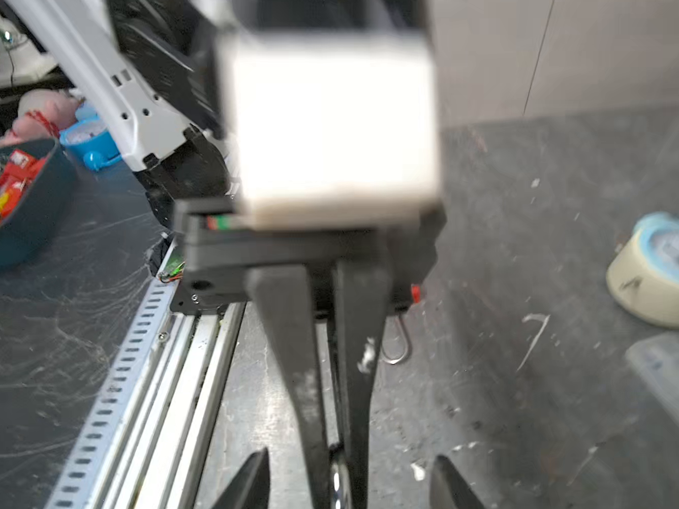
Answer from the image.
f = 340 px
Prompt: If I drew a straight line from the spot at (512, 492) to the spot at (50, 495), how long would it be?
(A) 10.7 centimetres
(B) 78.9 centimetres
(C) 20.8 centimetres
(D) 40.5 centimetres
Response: D

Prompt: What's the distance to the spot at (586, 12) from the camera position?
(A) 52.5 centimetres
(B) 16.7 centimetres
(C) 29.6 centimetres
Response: A

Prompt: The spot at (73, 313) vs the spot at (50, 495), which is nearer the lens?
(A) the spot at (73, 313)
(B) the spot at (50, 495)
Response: B

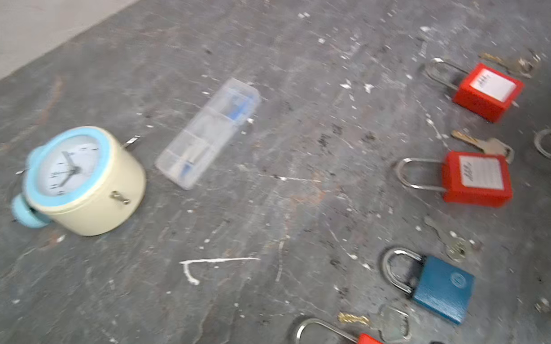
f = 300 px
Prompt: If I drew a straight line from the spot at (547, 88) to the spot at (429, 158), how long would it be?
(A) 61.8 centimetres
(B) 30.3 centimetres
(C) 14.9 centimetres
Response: C

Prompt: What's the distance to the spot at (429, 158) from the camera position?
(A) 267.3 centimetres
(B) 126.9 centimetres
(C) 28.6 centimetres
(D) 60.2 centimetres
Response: C

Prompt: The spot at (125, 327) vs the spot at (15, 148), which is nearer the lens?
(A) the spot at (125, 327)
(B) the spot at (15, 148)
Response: A

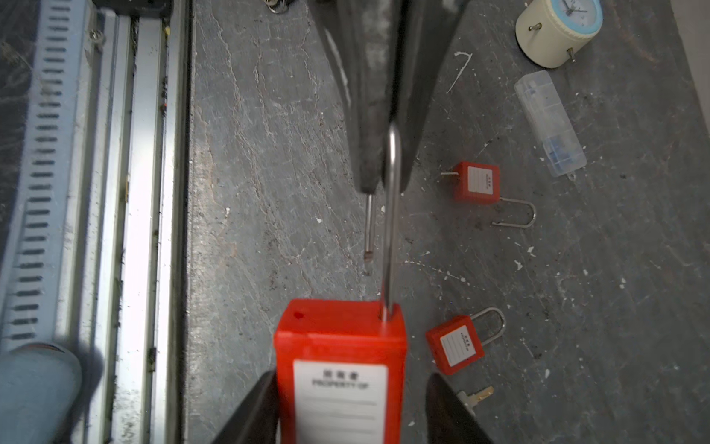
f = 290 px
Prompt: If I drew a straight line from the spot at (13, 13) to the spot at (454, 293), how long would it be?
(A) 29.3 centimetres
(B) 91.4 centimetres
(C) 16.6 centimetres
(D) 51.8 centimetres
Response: D

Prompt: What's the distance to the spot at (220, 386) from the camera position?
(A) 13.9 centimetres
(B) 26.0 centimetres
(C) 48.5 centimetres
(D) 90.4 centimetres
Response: B

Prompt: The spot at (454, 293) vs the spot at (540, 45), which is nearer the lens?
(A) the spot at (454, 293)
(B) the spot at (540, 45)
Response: A

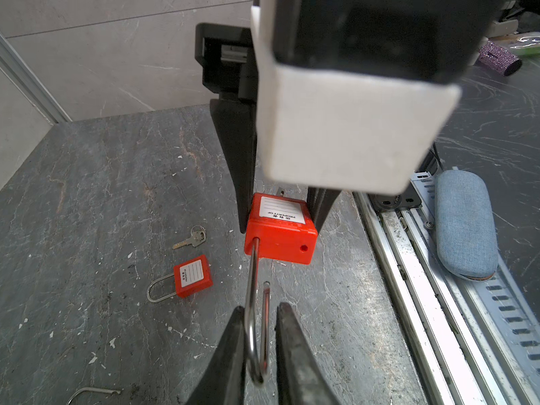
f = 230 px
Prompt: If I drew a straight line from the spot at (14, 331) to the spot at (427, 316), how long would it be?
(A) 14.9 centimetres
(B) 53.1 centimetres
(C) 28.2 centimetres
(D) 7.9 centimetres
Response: B

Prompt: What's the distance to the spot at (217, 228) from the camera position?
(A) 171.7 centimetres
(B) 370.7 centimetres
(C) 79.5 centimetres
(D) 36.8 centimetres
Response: D

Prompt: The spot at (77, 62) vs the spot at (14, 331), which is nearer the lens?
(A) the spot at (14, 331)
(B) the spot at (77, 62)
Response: A

